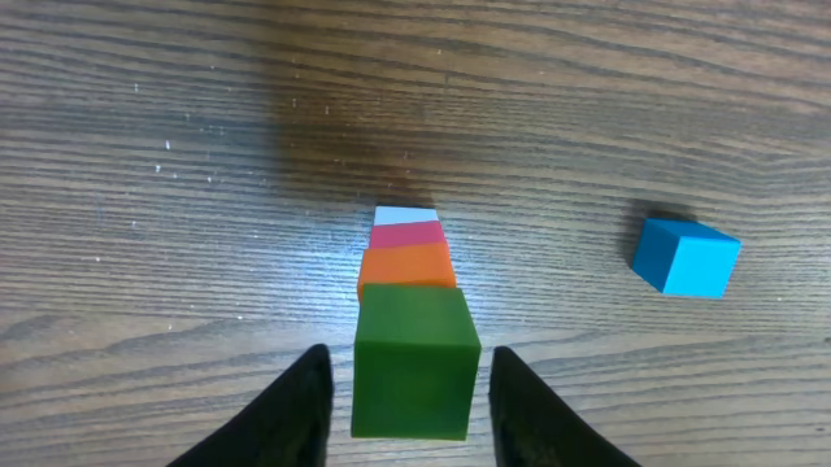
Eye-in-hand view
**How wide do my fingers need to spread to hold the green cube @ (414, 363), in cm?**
2.4

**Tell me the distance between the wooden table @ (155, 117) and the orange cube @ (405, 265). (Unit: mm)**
123

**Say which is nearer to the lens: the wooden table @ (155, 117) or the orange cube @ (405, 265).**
orange cube

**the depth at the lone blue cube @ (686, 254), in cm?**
16.8

